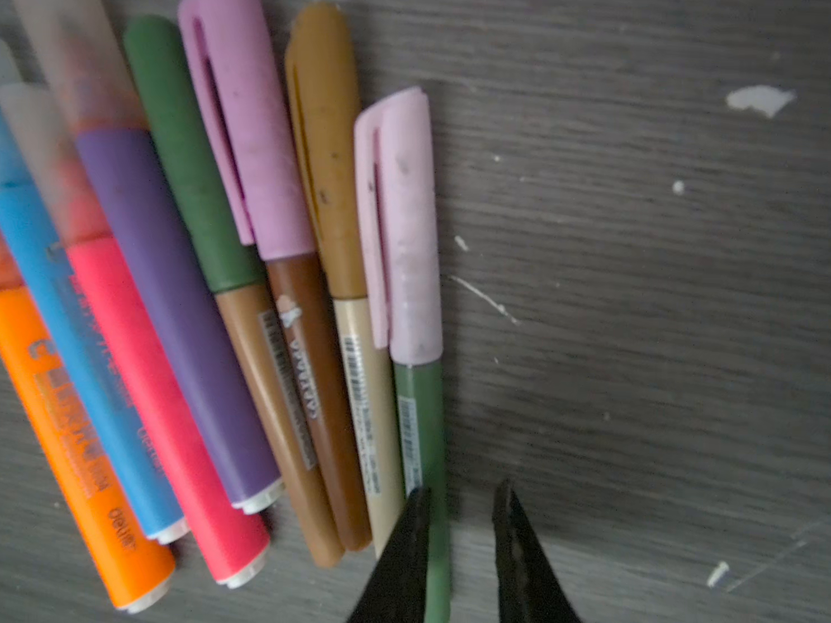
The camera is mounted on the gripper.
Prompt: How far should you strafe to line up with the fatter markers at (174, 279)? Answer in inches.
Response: 3 in left

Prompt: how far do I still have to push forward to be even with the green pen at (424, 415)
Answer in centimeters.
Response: 1 cm

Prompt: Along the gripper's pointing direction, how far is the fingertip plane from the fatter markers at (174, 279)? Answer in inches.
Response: 1 in

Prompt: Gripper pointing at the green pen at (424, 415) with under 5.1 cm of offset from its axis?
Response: yes

